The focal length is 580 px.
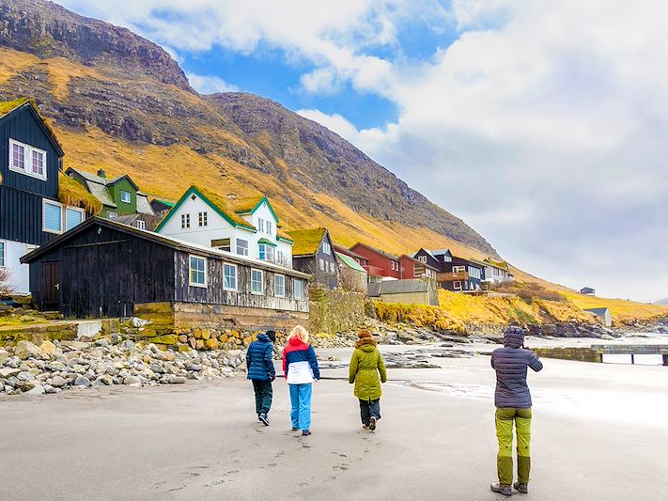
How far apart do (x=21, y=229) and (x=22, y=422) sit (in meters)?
26.0

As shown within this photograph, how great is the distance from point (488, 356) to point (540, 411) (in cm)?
2608

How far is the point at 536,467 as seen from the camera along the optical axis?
8.24m

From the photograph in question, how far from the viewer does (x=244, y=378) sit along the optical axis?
20.8m

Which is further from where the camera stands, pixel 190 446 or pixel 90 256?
pixel 90 256

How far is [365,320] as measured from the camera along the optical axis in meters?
61.3

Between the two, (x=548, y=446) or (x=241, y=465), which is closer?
(x=241, y=465)

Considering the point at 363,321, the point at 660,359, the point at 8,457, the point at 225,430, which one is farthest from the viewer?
the point at 363,321

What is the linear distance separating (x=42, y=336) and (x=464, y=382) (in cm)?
1631

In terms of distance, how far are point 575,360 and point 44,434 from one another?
121 ft

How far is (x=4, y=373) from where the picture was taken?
1589 centimetres

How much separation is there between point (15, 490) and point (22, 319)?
2186 cm

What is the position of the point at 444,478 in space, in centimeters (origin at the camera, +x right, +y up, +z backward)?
(145, -298, -755)

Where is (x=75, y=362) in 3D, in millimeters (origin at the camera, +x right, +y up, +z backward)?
(-8382, -3631, -18946)

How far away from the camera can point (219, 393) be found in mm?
16358

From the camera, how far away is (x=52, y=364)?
709 inches

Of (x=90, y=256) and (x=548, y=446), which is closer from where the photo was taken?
(x=548, y=446)

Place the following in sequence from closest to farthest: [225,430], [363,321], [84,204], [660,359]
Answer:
[225,430]
[84,204]
[660,359]
[363,321]

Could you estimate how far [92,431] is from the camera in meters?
10.3

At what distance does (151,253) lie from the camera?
28297 mm

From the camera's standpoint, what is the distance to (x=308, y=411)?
1062cm

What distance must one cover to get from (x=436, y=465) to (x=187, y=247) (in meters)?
22.6

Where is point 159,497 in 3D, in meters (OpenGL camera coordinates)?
(-2.00, -2.83, -6.67)
